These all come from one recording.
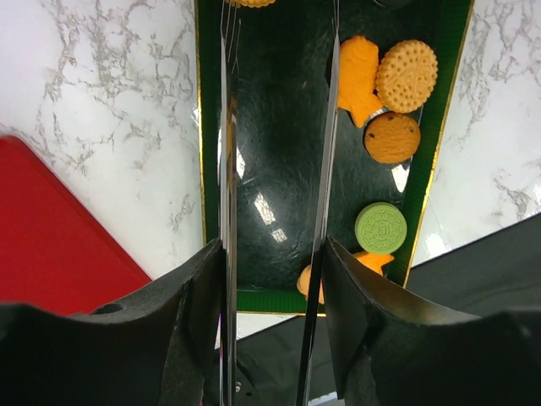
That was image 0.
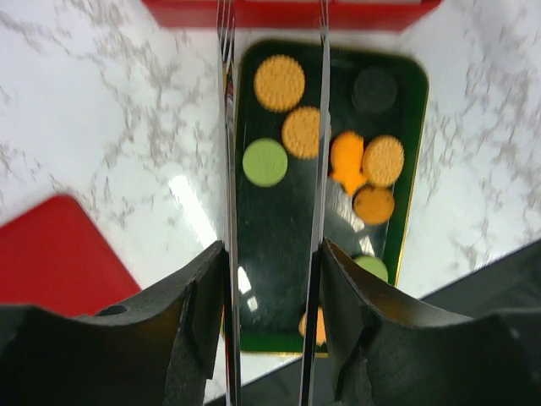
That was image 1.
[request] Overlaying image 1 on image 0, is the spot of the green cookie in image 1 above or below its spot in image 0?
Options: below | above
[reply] above
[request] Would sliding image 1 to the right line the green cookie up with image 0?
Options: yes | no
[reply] yes
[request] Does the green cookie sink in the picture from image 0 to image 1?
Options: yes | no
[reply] no
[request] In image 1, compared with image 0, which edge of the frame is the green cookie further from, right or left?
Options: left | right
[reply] right
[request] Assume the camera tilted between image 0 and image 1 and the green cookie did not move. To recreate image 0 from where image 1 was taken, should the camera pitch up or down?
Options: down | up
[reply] up
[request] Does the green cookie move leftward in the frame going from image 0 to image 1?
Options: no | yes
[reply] yes
